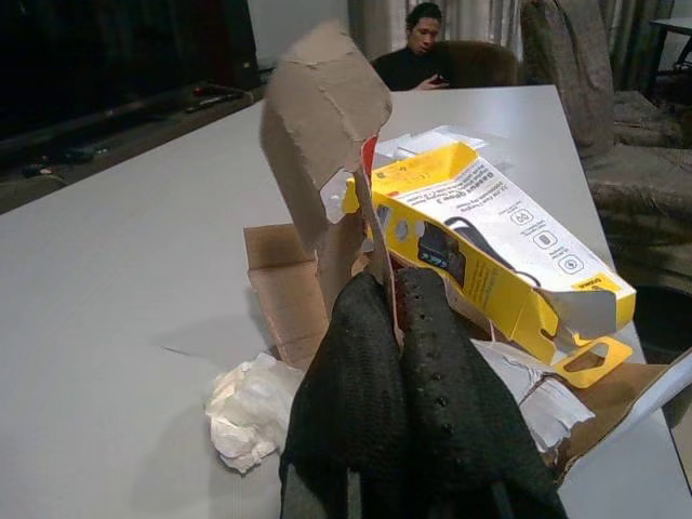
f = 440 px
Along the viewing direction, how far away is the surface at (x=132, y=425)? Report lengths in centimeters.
23.6 cm
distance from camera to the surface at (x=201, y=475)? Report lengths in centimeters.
20.6 cm
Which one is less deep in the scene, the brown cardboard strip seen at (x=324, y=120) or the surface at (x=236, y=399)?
the brown cardboard strip seen at (x=324, y=120)
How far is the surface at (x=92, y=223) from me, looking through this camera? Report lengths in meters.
0.500 m
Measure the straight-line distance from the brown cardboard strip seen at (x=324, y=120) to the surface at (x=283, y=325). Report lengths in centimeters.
15.1 cm
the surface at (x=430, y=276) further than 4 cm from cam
yes
